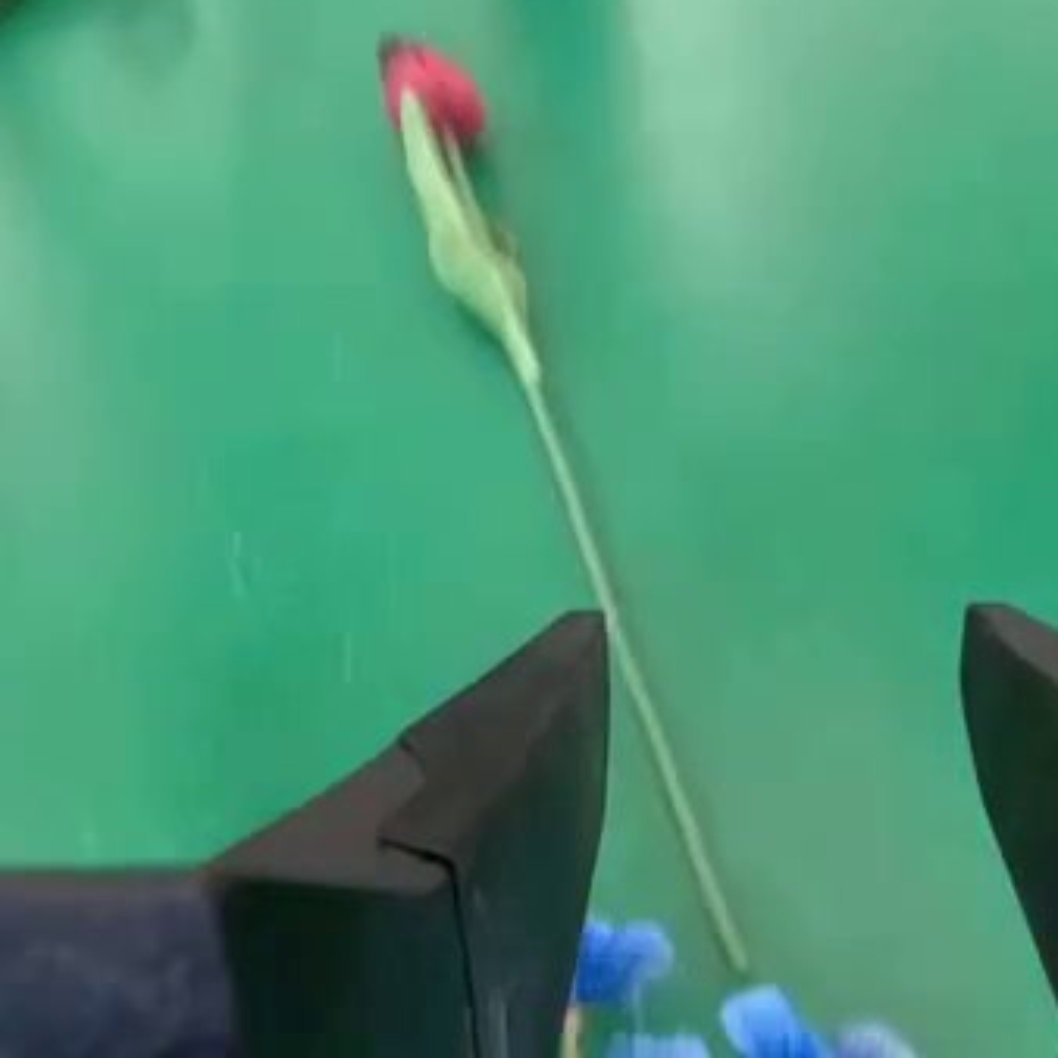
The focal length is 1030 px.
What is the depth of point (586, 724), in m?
0.09
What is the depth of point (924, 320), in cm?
32.1
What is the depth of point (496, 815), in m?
0.07
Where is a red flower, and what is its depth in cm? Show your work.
Pixel: (421, 73)
Edge pixels: (382, 78), (479, 101)
Size in pixels = sqrt((479 - 382)^2 + (101 - 78)^2) = 100 px
Real size ≈ 3.4 cm
Distance = focal length * real size / size in pixels = 1030 * 3.4 / 100 = 35.0 cm
